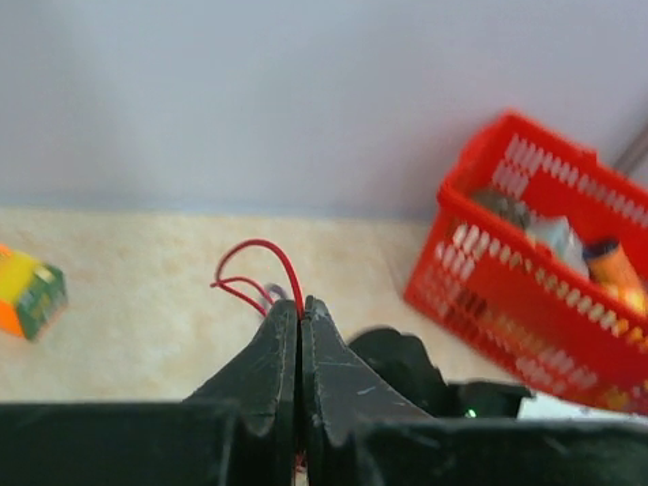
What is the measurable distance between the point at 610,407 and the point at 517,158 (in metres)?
0.415

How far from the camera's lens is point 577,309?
2.226ft

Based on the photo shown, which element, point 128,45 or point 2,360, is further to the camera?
point 128,45

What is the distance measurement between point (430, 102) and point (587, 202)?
311mm

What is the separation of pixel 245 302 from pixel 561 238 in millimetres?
512

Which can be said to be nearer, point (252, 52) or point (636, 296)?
point (252, 52)

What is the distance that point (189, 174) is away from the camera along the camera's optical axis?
32.73 inches

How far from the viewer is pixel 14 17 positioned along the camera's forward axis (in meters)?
0.599

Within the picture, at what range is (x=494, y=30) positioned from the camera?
2.531 ft

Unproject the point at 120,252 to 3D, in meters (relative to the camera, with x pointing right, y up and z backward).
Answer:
(-0.302, -0.014, -0.772)

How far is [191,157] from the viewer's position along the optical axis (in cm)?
80.7

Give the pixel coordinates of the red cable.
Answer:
(290, 270)

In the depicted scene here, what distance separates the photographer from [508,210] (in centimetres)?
87.8

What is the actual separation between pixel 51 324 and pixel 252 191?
1.227 feet

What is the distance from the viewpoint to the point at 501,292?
73.3cm

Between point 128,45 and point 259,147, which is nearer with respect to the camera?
point 128,45

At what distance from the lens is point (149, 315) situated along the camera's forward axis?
0.715 m

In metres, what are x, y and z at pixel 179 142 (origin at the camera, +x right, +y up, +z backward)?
(-0.216, 0.150, -0.781)
